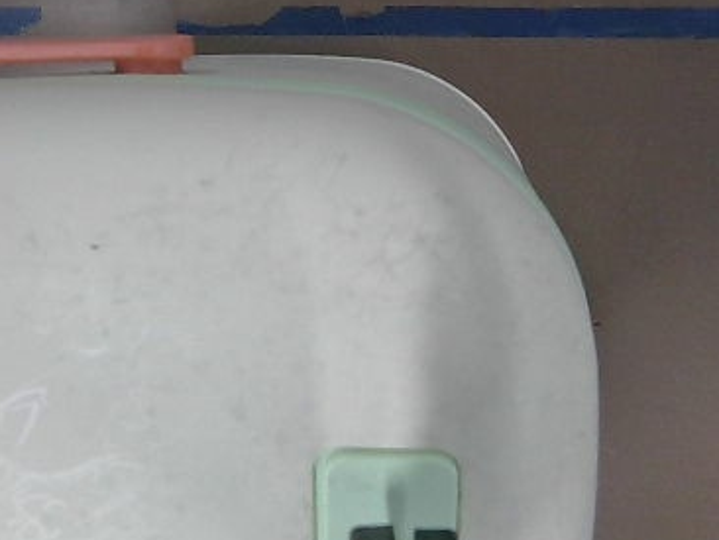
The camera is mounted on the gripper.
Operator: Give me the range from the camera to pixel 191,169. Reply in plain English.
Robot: Around 15.5 centimetres.
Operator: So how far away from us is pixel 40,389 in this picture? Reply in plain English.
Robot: Pixel 40,389 sits about 16.4 centimetres away.
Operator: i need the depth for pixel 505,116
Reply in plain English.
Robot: Maybe 32.0 centimetres.
